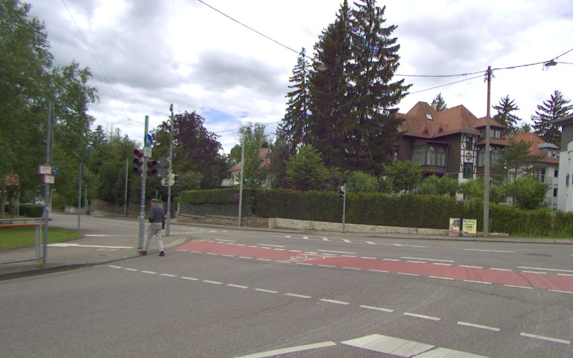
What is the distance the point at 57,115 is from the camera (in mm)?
20259

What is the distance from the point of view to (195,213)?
133ft

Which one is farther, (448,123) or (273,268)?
(448,123)

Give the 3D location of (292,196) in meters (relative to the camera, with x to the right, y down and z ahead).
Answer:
(0.53, 1.39, 32.53)

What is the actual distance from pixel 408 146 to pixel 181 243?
45.2 meters

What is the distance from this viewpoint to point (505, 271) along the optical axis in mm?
8571

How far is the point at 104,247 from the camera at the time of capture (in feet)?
40.6

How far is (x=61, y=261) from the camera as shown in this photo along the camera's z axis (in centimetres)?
943

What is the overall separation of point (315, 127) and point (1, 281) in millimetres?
37330

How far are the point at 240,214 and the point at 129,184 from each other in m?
26.7

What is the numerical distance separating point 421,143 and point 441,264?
147ft

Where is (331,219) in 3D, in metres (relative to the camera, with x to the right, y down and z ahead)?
(3.41, 3.00, 29.72)

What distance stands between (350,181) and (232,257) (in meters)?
26.9

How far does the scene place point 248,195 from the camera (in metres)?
34.8

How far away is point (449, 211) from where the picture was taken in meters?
25.7

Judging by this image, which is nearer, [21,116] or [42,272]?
[42,272]

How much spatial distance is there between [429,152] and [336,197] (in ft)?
87.0

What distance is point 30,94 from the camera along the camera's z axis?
751 inches

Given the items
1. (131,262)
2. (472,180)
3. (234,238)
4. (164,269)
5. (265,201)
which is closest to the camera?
(164,269)

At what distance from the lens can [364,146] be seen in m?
41.7

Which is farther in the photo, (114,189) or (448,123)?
(114,189)

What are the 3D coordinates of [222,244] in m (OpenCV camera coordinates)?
(-2.25, 2.24, 14.03)

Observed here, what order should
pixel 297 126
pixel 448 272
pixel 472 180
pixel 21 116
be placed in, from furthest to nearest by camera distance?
1. pixel 297 126
2. pixel 472 180
3. pixel 21 116
4. pixel 448 272
